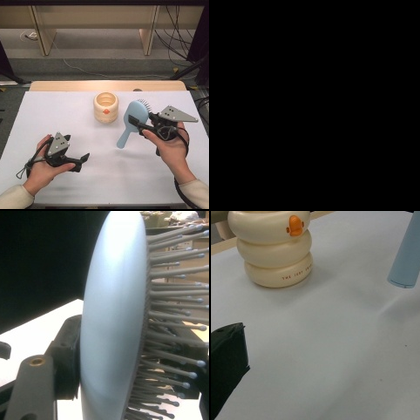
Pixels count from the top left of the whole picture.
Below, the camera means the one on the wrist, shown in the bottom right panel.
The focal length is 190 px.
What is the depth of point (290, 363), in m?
0.194
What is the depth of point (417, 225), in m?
0.182
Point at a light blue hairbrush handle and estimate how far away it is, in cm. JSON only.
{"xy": [410, 250], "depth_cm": 19.2}
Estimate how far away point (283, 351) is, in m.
0.204
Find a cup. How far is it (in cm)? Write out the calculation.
Position in the image: (274, 247)
Edges: (238, 249), (309, 249)
Size in the image = 309 - 238 = 71 px
True size ≈ 9.3 cm
Depth = focal length * true size / size in the image = 190 * 9.3 / 71 = 24.9 cm
